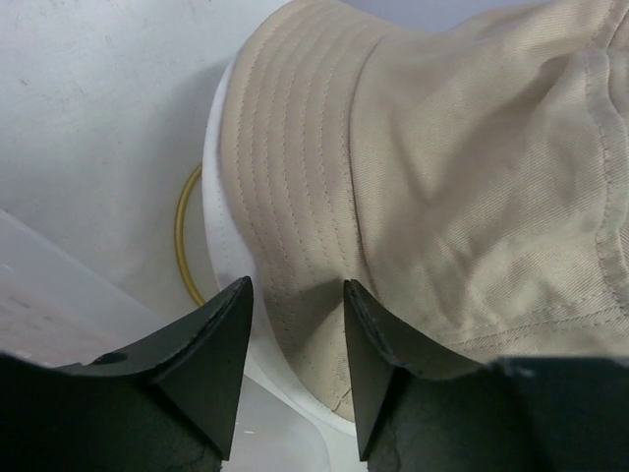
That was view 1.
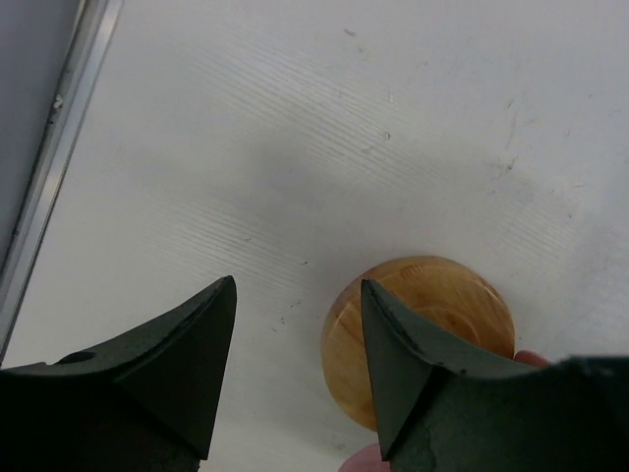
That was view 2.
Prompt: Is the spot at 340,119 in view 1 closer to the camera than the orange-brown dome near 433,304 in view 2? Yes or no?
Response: Yes.

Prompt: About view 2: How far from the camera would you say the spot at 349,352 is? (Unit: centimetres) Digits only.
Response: 29.6

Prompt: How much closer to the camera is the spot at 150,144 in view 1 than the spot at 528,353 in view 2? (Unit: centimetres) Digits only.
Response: 8.2

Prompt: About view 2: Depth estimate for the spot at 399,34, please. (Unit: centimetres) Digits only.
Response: 25.8

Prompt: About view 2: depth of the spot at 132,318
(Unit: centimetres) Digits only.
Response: 30.0

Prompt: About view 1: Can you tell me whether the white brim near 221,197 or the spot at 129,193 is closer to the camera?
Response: white brim near 221,197

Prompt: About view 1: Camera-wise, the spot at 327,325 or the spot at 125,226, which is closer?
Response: spot at 327,325

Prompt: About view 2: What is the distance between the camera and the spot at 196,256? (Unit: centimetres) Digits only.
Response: 29.0

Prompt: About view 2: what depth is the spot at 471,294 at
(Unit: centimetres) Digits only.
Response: 28.9

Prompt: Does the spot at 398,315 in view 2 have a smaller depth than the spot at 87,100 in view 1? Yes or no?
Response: Yes.

